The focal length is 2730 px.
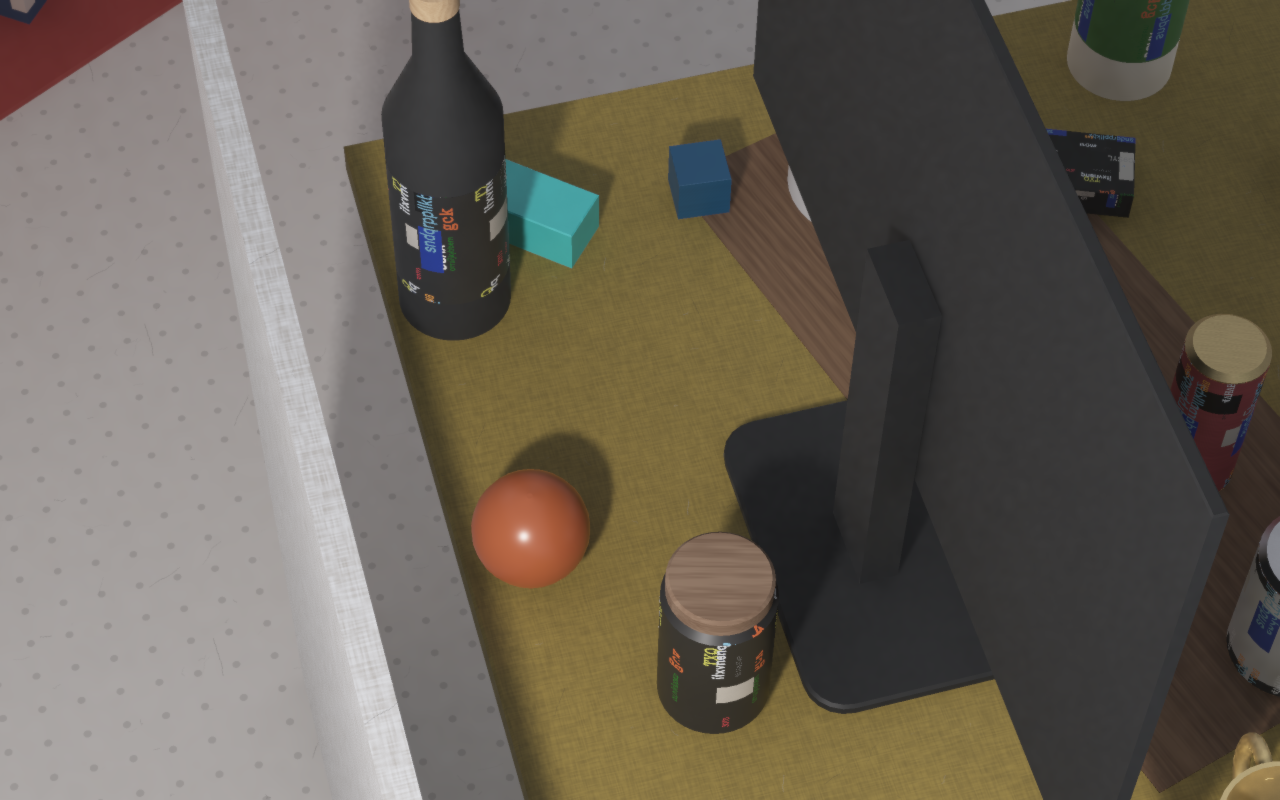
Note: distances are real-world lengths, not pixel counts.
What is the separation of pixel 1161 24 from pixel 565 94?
112.3cm

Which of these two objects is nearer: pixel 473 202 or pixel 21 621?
pixel 473 202

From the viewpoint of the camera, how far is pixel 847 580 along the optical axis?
1.71m

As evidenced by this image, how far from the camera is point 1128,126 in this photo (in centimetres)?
194.8

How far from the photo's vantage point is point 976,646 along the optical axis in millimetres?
1687

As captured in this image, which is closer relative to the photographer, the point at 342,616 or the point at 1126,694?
the point at 1126,694

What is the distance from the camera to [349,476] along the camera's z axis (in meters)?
2.64

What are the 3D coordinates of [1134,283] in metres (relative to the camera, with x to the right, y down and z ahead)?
(0.337, -0.079, 1.865)

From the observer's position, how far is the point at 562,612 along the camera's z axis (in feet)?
5.61

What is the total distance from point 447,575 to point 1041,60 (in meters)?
0.87

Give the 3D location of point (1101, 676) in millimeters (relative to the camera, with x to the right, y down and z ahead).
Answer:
(230, 138, 1361)

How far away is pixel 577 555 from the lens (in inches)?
66.34

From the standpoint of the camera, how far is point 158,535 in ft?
8.54

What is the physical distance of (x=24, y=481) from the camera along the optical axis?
2635 mm

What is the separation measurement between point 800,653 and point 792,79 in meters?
0.36

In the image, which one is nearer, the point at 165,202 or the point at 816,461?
the point at 816,461

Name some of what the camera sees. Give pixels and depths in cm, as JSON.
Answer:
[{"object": "can", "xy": [1221, 387], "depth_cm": 166.2}, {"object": "cube", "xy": [699, 179], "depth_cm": 186.6}]

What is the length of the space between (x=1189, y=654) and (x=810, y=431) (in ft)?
0.92
